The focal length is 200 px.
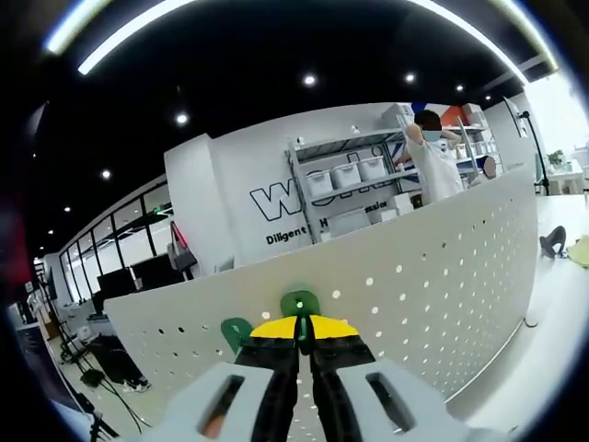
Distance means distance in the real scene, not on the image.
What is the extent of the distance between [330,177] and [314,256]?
2.078m

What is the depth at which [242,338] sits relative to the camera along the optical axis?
125 mm

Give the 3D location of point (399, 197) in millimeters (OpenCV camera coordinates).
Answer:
(1238, -348, 2159)

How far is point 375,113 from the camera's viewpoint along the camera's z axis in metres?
2.622

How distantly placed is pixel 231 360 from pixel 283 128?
111.62 inches

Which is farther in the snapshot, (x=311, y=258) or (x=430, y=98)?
(x=430, y=98)

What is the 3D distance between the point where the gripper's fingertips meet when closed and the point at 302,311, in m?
0.010

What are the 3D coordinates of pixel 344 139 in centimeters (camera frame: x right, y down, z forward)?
(51.5, -98.1, 202.4)

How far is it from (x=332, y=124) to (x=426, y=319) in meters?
2.929

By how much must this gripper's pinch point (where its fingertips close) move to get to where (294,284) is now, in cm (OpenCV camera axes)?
(0.0, -1.2, 0.1)

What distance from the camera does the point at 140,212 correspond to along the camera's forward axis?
2832 millimetres

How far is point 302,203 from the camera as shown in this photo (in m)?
2.560

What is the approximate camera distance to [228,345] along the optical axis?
0.125 meters

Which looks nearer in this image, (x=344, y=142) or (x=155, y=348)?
(x=155, y=348)

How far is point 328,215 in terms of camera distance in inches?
100.39

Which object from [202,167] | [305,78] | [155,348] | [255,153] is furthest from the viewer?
[255,153]

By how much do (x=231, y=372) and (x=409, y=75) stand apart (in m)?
3.591

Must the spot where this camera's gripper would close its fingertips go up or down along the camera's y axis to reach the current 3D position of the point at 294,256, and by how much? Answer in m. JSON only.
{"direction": "up", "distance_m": 0.031}

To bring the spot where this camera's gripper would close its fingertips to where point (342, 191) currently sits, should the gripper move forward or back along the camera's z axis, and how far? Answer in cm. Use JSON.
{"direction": "forward", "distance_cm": 187.1}

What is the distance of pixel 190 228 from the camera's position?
2.207 metres

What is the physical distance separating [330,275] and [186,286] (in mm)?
105

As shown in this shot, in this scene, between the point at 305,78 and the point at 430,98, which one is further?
the point at 430,98

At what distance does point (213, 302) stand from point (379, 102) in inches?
144.11

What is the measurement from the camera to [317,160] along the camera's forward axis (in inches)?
100.42

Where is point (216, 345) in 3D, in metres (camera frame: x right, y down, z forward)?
(-0.066, 0.096, 0.125)

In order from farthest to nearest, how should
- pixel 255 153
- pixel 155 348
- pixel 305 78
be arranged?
pixel 255 153 → pixel 305 78 → pixel 155 348

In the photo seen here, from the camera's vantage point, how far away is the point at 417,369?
141 millimetres
